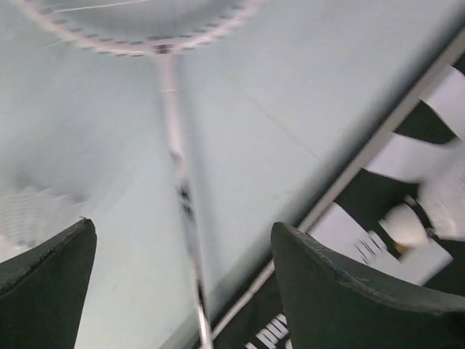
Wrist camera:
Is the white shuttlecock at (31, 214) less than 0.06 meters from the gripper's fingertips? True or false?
False
